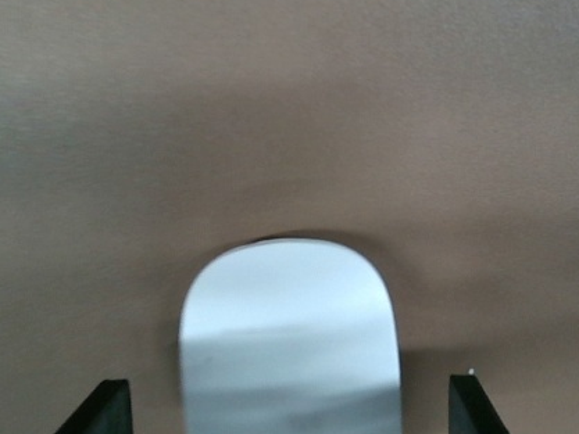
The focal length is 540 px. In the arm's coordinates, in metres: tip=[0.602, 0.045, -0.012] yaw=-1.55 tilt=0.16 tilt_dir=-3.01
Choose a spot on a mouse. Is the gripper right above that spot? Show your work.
Mouse: pixel (290, 373)
Where the gripper would land: (292, 388)
Error right in the picture ≈ 0.000 m
Error up in the picture ≈ 0.013 m
Picture right, in the arm's axes = (cos(yaw), sin(yaw)) = (cos(-1.55), sin(-1.55)) = (0.021, -1.000)
Picture up, in the arm's axes = (-sin(yaw), cos(yaw)) = (1.000, 0.021)
Move = error right × picture right + error up × picture up = 0.000 × (0.021, -1.000) + 0.013 × (1.000, 0.021) = (0.013, 0.000) m
New position = tip + move = (0.602, 0.045) + (0.013, 0.000) = (0.615, 0.045) m
Length of the move = √(0.013² + 0.000²) = 0.013 m
Lined up (within 0.02 m)? 0.013 < 0.02, so yes
